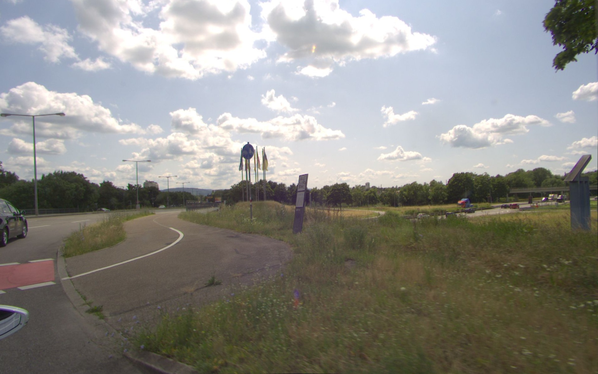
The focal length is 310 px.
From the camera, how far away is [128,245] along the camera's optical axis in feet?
31.6

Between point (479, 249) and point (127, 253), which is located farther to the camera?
point (127, 253)

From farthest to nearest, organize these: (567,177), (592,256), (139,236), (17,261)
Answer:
1. (567,177)
2. (139,236)
3. (17,261)
4. (592,256)

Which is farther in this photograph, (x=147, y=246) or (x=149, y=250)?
(x=147, y=246)

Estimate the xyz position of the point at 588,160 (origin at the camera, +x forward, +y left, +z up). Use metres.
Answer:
(55.84, -52.82, 5.58)

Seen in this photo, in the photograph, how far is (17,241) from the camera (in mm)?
11243

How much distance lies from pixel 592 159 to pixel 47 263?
78.5 meters

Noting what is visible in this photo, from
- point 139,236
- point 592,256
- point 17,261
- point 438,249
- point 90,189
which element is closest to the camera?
point 592,256

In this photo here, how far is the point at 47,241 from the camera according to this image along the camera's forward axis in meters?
11.2

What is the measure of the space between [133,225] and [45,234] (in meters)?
3.56

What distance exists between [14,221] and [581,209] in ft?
236

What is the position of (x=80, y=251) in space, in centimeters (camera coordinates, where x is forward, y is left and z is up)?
(876, 626, -161)

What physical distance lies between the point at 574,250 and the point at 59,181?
8182 centimetres

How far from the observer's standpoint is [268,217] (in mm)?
13213

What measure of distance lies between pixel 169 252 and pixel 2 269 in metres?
3.39

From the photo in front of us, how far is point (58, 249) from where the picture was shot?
9.50 metres

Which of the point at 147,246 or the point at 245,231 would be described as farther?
the point at 245,231

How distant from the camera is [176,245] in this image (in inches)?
360

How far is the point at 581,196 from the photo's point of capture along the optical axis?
54266 mm

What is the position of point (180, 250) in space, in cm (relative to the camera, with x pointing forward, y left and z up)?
(826, 322, -150)

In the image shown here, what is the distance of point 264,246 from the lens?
835 cm

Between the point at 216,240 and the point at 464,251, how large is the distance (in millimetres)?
6955

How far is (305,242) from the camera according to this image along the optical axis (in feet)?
23.6
